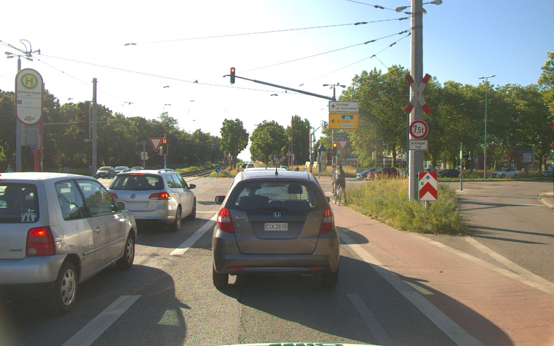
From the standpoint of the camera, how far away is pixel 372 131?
256ft

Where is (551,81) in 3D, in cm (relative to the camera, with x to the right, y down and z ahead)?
(2834, -892, 4888)

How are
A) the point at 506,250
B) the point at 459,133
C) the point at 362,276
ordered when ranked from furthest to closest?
the point at 459,133, the point at 506,250, the point at 362,276

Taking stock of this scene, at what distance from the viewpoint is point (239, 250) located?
573 centimetres

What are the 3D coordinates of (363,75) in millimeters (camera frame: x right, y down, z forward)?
(13833, -15407, 79052)

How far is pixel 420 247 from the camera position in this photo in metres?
9.58

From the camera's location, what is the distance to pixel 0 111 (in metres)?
61.4

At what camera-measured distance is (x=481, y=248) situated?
376 inches

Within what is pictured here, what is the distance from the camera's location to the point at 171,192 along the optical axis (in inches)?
447

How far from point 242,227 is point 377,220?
9715 millimetres

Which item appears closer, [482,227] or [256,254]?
[256,254]

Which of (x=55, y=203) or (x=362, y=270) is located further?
(x=362, y=270)

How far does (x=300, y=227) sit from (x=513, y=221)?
1176cm

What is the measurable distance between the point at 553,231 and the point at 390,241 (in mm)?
5396

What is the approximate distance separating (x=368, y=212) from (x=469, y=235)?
527 centimetres

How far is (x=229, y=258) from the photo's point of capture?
5.65 m

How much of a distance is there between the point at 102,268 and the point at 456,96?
81.6 metres

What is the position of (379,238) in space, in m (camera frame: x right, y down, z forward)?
(2.29, 1.52, 10.85)

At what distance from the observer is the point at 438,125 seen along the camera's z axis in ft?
245

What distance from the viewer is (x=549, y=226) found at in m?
13.7

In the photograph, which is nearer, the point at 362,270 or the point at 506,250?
the point at 362,270

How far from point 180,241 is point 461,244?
239 inches

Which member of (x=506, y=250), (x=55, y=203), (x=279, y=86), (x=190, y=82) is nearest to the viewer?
(x=55, y=203)
